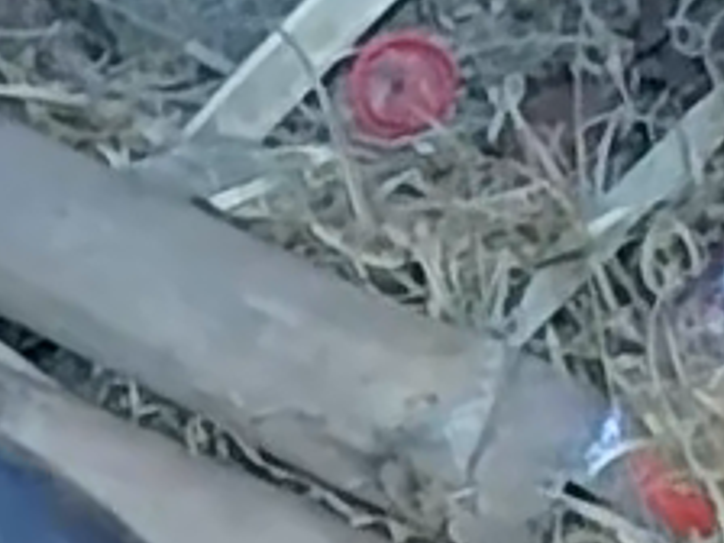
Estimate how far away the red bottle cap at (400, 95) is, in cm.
57.9
